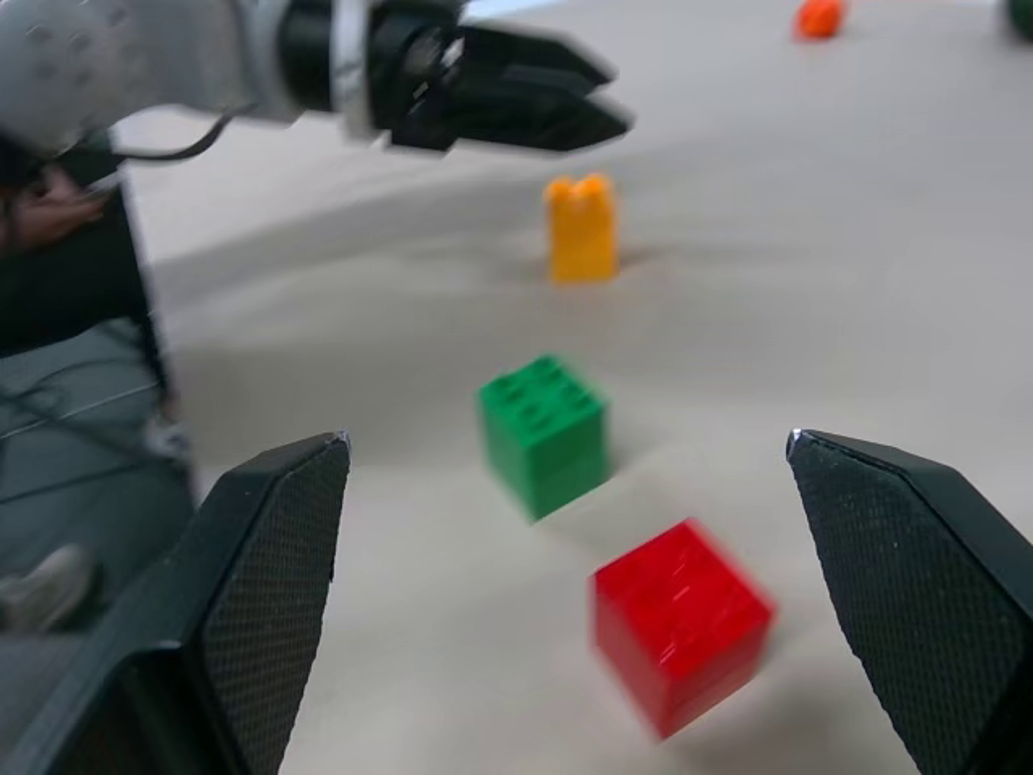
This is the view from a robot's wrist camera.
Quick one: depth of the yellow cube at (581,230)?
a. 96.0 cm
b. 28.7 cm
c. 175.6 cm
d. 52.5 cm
b.
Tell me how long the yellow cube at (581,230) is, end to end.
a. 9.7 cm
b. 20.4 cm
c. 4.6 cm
c.
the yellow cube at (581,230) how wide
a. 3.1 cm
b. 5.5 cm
a.
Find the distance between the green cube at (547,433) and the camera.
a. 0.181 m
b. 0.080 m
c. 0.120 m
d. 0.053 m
a.
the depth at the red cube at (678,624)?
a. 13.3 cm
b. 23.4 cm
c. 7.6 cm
a.
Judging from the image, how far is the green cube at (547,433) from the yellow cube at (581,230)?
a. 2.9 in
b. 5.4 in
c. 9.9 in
b.
